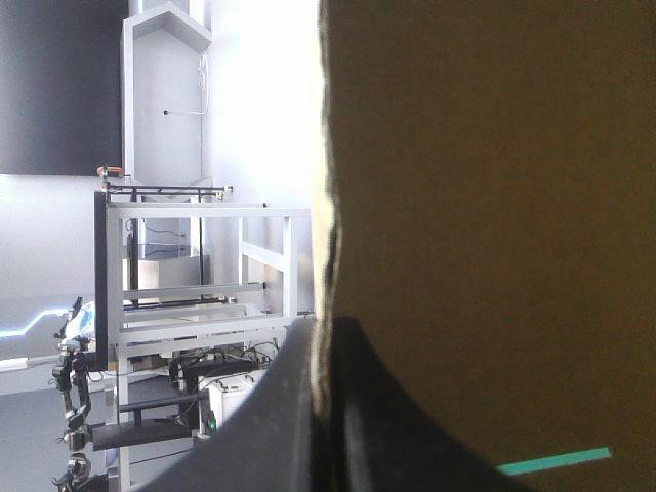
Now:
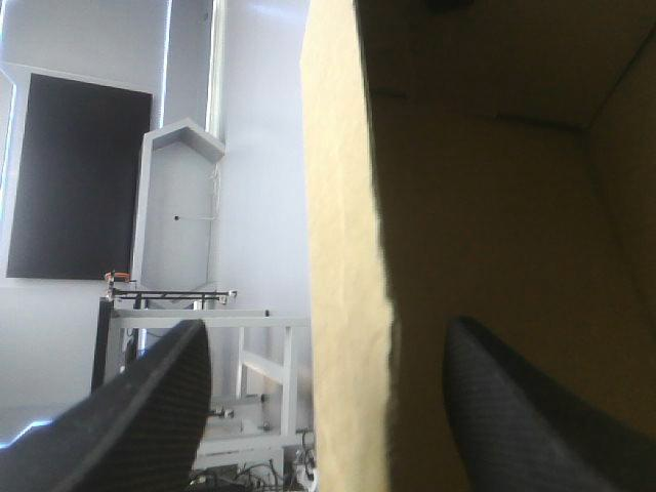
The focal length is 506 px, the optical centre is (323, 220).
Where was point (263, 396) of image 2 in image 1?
[265, 283]
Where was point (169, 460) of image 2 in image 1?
on the gripper
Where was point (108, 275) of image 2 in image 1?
[100, 169]
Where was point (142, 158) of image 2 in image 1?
[124, 47]
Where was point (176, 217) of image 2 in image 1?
[165, 111]
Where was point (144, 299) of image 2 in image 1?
[139, 194]
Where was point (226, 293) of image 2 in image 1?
[222, 188]
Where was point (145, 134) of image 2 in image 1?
[124, 20]
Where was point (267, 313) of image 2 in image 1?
[264, 205]
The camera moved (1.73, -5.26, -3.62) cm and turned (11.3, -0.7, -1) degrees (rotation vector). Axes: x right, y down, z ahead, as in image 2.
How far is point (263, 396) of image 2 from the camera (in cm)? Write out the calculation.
Same point in image 1: (265, 283)
Lens distortion: small
Without the rotation = (265, 283) rotated by (-11.3, 0.7, 1) degrees = (267, 387)
Disparity in y = 387 − 396 = -9 px, too small to triangulate
Depth ≈ 280.3 cm
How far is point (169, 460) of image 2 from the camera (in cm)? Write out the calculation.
Same point in image 1: it moves with the camera, so can't triangulate
Depth ≈ 9.4 cm
